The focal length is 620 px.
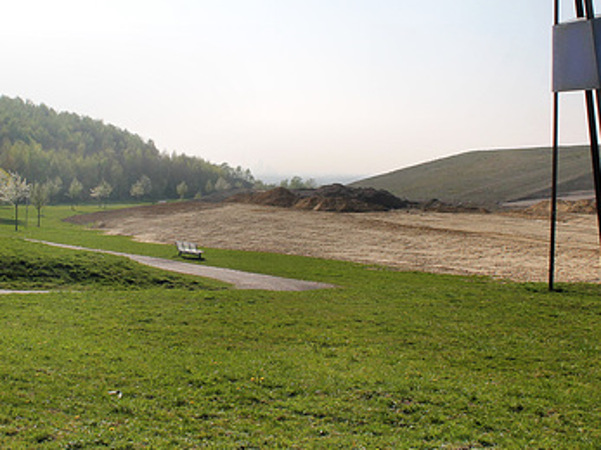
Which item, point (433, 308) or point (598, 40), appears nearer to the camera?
point (433, 308)

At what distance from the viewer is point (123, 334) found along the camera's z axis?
12712 millimetres

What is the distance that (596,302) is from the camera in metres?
19.8

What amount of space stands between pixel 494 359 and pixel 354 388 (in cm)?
369

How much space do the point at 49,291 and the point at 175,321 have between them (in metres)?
6.61

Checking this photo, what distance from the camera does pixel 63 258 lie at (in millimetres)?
23662

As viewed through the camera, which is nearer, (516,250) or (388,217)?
(516,250)

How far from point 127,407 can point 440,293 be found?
14.4 meters

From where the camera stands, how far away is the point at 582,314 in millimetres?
17756

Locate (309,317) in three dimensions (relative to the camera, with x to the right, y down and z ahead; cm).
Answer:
(15, 226, 1567)

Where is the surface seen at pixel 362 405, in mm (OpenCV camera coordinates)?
(827, 2517, 9122)

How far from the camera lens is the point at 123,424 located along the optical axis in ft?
25.5

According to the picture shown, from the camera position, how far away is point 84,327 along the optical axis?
517 inches

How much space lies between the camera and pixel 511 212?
64782mm

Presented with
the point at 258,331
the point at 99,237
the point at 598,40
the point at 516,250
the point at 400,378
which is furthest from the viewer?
the point at 99,237

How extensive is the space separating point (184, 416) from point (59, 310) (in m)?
8.06

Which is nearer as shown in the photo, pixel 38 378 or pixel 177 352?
pixel 38 378

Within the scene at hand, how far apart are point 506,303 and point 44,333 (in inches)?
515

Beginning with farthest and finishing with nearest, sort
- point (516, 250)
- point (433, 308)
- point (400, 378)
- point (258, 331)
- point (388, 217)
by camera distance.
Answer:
point (388, 217)
point (516, 250)
point (433, 308)
point (258, 331)
point (400, 378)

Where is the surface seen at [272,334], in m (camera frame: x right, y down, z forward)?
(-0.64, 2.33, 13.49)

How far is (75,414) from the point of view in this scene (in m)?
8.00

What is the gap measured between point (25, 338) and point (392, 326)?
8167 mm

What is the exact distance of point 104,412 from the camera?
8.12 metres
